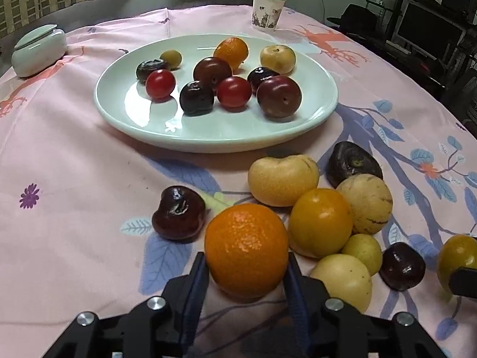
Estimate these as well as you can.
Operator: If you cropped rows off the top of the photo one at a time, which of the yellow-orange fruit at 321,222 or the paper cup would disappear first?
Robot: The paper cup
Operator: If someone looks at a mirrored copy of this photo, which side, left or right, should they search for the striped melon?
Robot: Left
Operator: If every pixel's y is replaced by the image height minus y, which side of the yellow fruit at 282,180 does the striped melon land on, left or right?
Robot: Right
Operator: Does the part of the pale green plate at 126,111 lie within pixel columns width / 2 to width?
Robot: No
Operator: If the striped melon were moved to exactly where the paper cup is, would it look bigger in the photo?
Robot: No
